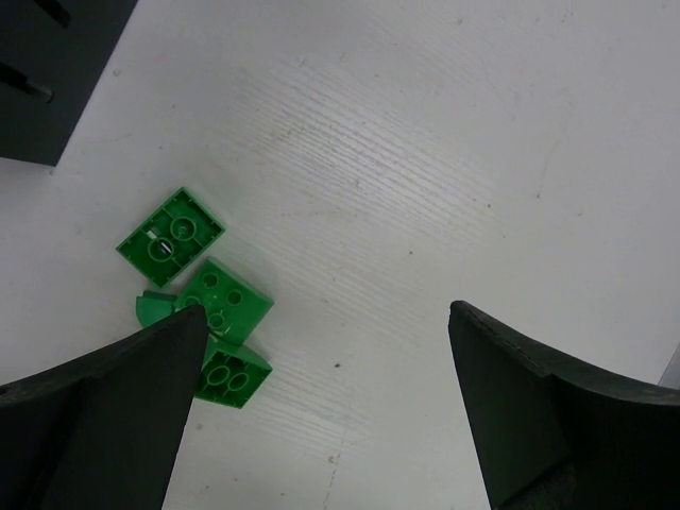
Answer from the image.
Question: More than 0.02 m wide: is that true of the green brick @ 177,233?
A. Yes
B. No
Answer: A

